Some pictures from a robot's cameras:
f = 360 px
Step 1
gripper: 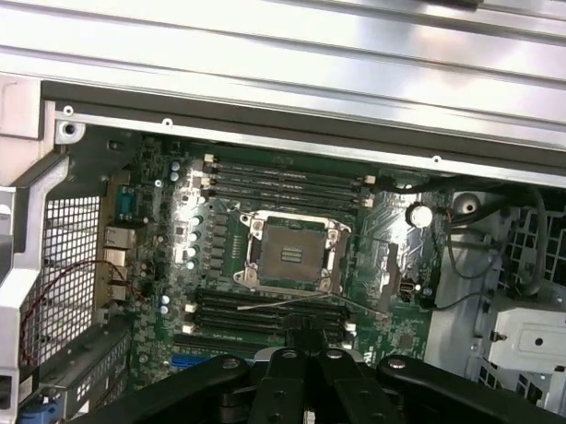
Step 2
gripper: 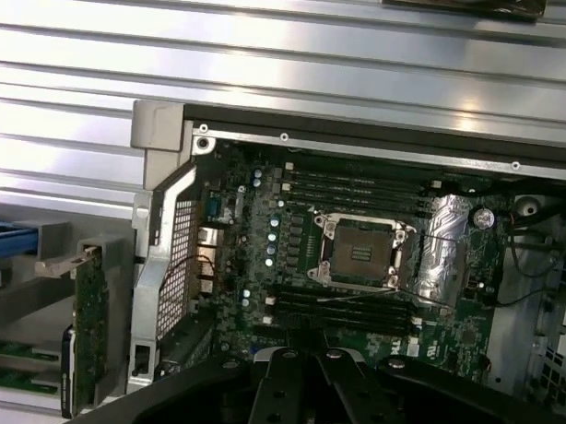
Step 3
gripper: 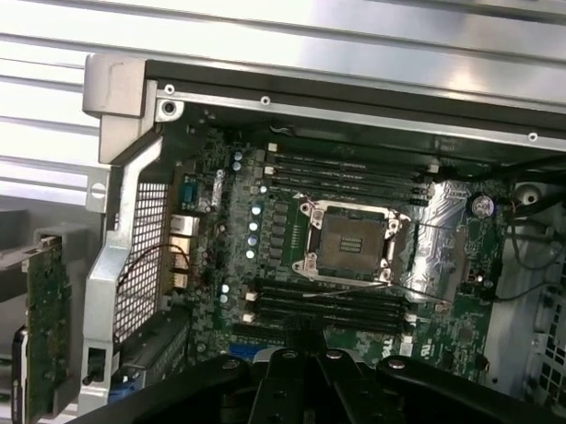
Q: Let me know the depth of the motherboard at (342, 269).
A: Around 13.3 inches.
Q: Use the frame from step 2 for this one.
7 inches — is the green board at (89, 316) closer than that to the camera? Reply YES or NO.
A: NO.
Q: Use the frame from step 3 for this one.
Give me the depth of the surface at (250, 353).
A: That's 13.6 inches.
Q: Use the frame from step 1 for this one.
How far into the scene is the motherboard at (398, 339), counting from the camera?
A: Close to 13.6 inches.
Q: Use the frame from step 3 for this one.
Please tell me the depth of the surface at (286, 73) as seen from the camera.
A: The camera is 13.8 inches from the surface at (286, 73).
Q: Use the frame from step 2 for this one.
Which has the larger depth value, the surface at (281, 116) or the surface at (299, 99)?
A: That would be the surface at (299, 99).
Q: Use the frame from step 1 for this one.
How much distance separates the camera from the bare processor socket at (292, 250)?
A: 13.2 inches or so.
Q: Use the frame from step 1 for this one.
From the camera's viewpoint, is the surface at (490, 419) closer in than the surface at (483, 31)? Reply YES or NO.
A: YES.
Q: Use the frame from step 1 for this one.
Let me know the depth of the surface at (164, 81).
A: 13.5 inches or so.
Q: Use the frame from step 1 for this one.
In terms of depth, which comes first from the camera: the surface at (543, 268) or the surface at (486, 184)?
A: The nearer one is the surface at (543, 268).
